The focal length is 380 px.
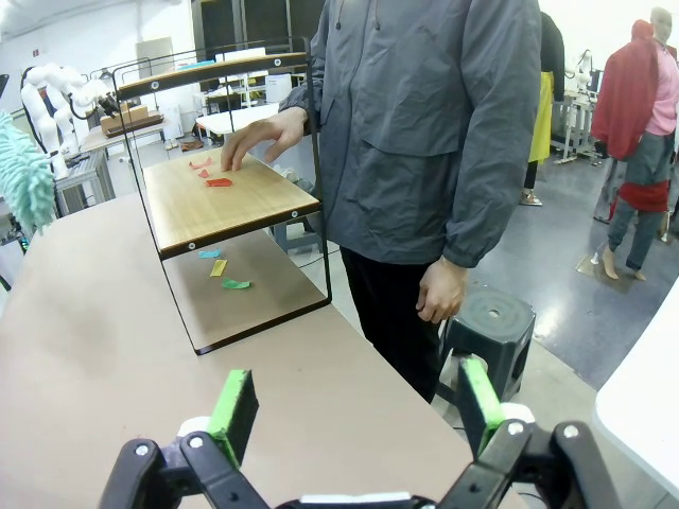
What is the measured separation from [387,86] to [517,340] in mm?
840

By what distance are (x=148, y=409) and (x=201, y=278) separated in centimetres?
28.3

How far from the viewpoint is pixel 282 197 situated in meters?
0.486

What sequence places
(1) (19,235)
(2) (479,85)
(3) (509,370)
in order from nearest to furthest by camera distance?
(2) (479,85) → (3) (509,370) → (1) (19,235)

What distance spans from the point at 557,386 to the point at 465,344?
0.528 metres

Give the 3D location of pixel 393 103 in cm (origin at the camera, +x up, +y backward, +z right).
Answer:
(24.2, -53.4, 8.0)

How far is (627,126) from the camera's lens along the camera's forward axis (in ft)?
4.744

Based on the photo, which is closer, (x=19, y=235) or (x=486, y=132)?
(x=486, y=132)

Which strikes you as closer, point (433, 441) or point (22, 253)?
point (433, 441)

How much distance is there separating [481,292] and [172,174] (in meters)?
1.022

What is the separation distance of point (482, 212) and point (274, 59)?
32.8 centimetres

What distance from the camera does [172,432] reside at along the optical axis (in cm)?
37.4

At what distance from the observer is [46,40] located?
3.765 m

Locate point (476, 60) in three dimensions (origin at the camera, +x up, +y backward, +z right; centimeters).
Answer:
(27.6, -44.4, 18.6)

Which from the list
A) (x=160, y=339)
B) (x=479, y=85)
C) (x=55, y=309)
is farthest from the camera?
(x=55, y=309)

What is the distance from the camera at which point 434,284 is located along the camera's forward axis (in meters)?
0.560

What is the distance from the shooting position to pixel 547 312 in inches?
64.29

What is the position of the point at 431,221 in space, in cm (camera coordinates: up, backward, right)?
(7.1, -60.8, 14.9)

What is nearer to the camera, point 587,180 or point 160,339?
point 160,339

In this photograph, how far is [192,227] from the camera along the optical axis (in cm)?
43.4

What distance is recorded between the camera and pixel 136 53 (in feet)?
16.054

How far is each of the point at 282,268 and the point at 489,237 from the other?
34.3 cm

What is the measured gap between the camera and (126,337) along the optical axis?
510mm
